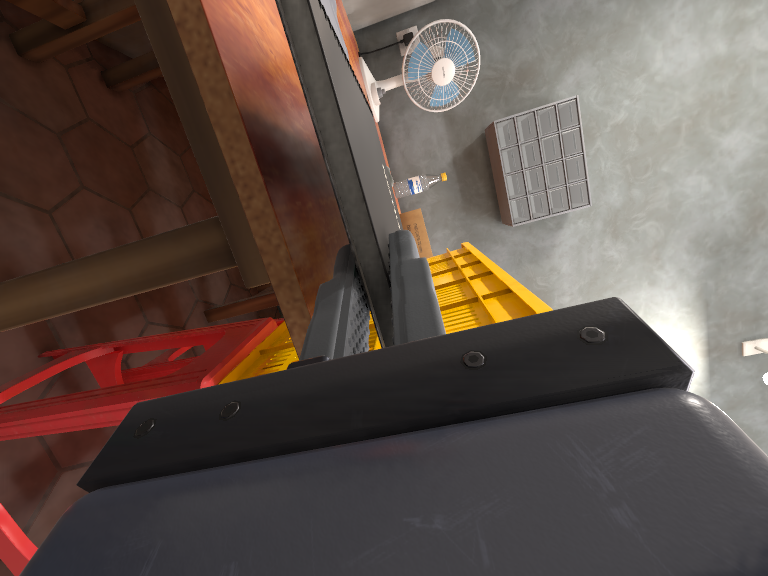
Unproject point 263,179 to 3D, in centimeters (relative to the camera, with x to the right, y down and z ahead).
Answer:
(-5.9, -5.3, 16.2)

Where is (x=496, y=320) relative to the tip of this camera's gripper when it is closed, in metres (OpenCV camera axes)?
(0.123, 0.050, 0.199)

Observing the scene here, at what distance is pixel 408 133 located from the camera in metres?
1.40

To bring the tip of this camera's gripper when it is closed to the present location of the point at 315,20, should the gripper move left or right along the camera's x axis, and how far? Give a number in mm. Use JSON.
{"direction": "left", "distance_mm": 20}

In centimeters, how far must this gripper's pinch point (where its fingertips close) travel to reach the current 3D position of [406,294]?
5.4

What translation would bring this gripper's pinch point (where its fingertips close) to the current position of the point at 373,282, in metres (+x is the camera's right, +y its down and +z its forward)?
(-0.002, 0.013, -0.024)

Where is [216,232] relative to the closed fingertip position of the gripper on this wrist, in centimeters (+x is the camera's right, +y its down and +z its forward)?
(-14.0, -3.2, 12.4)

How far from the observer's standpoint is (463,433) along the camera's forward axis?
5.0 centimetres

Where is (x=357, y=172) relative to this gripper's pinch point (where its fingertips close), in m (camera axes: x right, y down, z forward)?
(-0.007, -0.026, -0.038)

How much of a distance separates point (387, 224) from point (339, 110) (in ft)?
0.23

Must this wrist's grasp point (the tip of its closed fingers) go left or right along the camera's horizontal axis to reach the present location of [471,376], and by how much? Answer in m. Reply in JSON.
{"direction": "right", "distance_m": 0.018}

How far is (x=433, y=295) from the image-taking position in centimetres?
10.1

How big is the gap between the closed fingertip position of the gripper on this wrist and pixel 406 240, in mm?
22

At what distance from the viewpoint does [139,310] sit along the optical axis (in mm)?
895

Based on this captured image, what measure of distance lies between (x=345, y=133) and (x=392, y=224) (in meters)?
0.10

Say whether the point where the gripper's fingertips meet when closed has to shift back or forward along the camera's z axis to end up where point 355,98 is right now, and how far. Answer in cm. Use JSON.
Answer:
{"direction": "forward", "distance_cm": 2.0}

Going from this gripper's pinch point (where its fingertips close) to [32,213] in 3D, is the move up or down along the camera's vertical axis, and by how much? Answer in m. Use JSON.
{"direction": "up", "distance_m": 0.144}

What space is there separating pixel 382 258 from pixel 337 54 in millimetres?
95

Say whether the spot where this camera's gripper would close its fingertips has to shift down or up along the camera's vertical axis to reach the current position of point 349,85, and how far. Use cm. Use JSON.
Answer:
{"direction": "up", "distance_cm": 8.4}

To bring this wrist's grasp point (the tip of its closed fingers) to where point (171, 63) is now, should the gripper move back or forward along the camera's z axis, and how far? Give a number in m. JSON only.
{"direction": "forward", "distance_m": 0.066}
